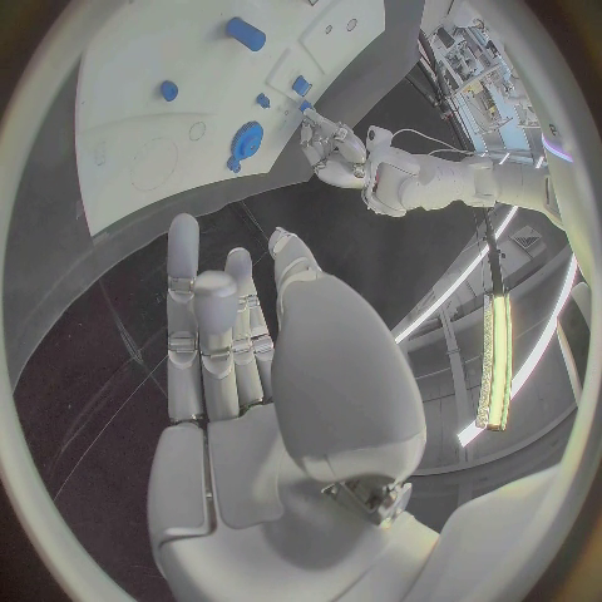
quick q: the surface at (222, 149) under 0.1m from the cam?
Nope
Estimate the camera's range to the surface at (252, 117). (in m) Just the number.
0.203
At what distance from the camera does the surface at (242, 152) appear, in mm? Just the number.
236
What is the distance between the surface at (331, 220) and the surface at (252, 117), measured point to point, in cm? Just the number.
87.7
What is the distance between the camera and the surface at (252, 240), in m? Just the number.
1.065
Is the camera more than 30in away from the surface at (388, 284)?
Yep
